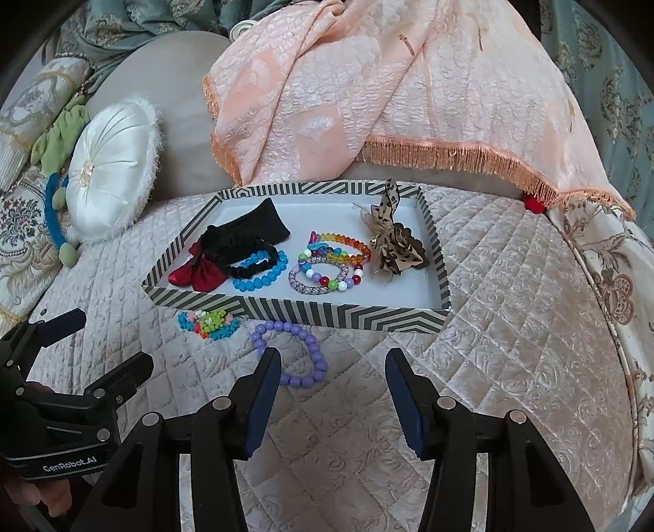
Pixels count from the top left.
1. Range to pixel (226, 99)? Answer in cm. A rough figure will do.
36 cm
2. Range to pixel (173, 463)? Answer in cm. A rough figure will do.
6 cm
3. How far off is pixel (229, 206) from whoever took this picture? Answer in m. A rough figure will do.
0.40 m
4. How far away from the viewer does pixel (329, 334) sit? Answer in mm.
222 mm
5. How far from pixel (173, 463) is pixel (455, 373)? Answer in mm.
201 mm
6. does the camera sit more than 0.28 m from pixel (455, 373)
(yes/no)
no
